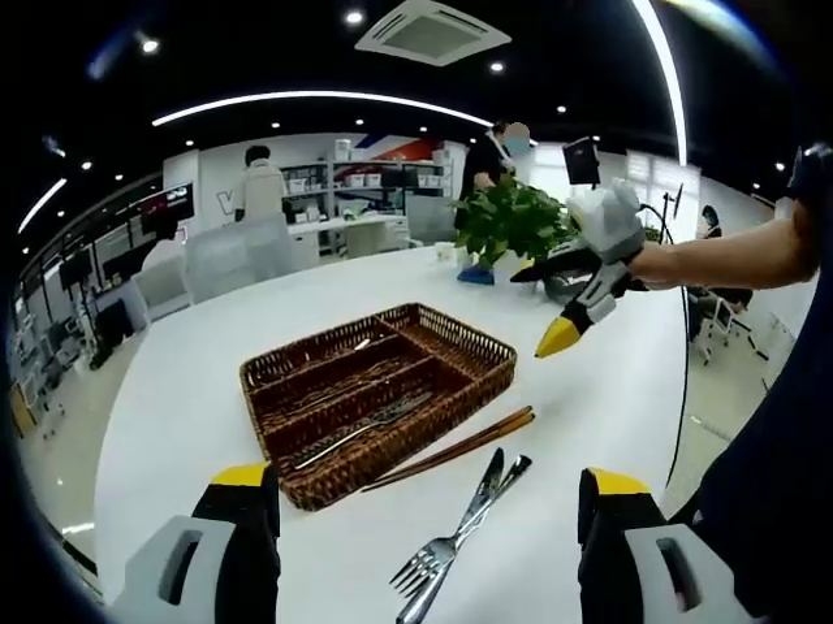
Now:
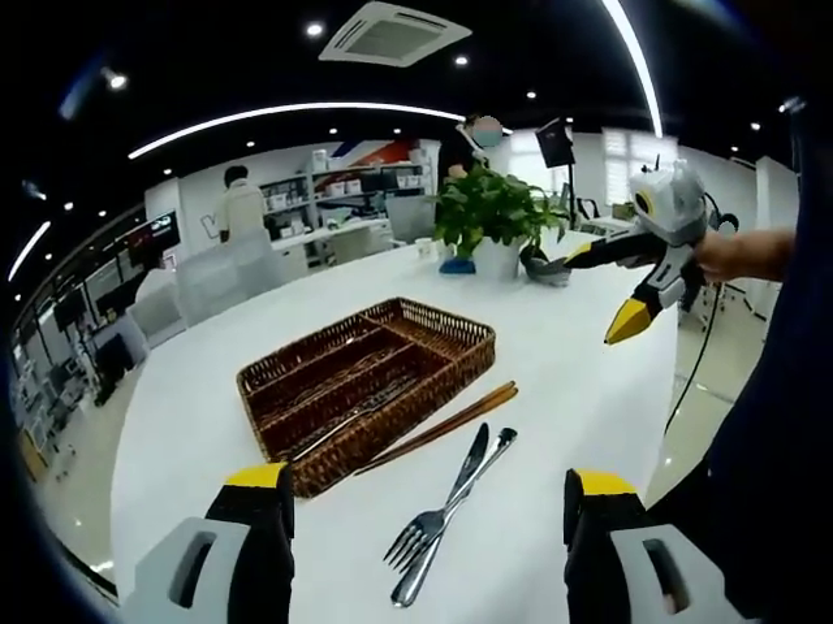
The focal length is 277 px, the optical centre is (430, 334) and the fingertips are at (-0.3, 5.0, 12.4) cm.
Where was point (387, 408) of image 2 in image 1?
[404, 426]
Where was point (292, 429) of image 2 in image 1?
[297, 435]
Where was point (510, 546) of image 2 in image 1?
[520, 577]
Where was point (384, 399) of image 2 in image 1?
[396, 412]
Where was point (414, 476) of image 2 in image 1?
[425, 499]
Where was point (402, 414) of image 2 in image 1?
[418, 432]
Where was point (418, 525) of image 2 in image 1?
[429, 551]
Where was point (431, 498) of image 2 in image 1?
[442, 524]
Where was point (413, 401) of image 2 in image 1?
[430, 419]
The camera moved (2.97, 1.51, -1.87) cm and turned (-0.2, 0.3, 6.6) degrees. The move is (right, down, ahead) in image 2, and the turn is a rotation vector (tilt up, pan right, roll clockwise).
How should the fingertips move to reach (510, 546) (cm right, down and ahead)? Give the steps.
Same point in image 1: (520, 577)
Lens distortion: too large to triangulate
Depth ~ 17.8 cm
Right of the camera ~ 6.9 cm
Down from the camera ~ 18.3 cm
Offset = (right, down, depth) - fingertips = (6.9, 18.3, 17.8) - (-0.3, 5.0, 12.4) = (7.2, 13.3, 5.4) cm
Would closing now pinch that exact spot? no
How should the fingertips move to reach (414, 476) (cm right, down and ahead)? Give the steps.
Same point in image 1: (425, 499)
Lens distortion: too large to triangulate
Depth ~ 25.8 cm
Right of the camera ~ -1.7 cm
Down from the camera ~ 14.7 cm
Offset = (right, down, depth) - fingertips = (-1.7, 14.7, 25.8) - (-0.3, 5.0, 12.4) = (-1.4, 9.7, 13.4) cm
Would closing now pinch that exact spot? no
